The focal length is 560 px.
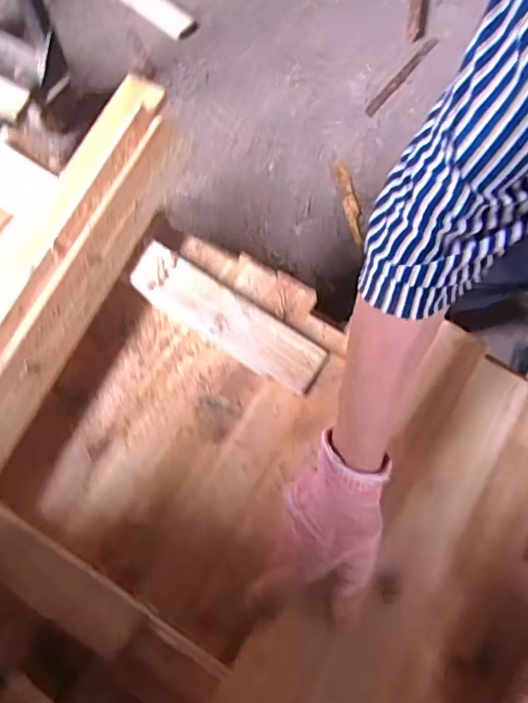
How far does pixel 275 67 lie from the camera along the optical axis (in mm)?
1213

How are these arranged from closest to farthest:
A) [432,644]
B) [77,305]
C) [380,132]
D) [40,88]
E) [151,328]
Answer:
[432,644] → [77,305] → [151,328] → [40,88] → [380,132]

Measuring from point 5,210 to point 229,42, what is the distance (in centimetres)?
82.1

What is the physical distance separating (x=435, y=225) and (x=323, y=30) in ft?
3.613

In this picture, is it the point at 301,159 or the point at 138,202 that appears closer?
the point at 138,202

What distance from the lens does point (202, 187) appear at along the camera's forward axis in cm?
112.8

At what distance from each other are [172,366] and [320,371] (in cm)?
16.4

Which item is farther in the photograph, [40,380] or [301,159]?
[301,159]

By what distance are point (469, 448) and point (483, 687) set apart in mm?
193

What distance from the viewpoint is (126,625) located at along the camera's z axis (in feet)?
1.756

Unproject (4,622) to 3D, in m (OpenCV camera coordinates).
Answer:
(-0.265, 0.275, 0.573)

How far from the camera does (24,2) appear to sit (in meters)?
0.919

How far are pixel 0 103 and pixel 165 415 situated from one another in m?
0.744

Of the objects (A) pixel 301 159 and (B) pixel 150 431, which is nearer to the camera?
(B) pixel 150 431

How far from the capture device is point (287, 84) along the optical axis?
3.964 ft

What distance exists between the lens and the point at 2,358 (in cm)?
52.6

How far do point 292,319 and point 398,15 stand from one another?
3.371 feet

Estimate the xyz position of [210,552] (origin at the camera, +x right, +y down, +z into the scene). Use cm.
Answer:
(-5.5, 19.9, 57.2)

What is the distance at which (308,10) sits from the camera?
1241mm

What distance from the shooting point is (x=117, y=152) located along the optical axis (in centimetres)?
59.9

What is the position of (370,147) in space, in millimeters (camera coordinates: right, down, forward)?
(228, -440, 1200)

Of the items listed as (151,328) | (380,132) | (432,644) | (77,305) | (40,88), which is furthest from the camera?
(380,132)

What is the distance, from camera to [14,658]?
0.569m
